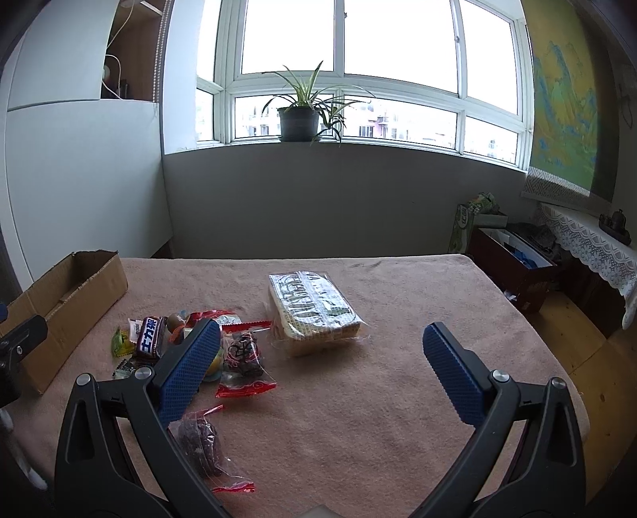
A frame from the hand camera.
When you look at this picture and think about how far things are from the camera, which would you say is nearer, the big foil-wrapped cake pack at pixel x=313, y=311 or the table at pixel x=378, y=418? the table
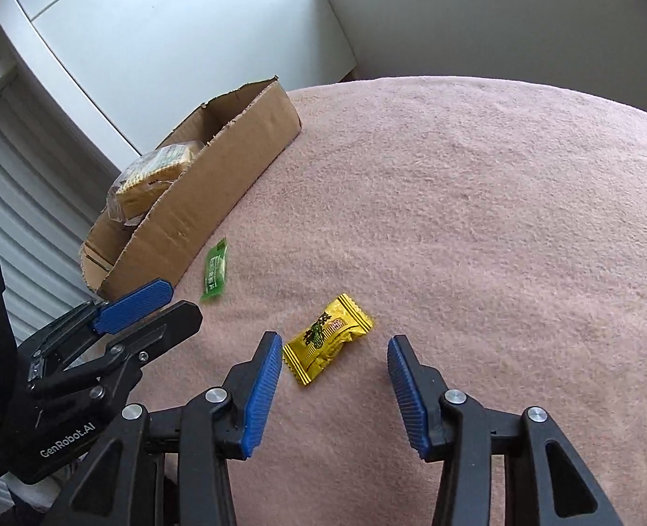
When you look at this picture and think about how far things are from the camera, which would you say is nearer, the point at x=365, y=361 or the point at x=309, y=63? the point at x=365, y=361
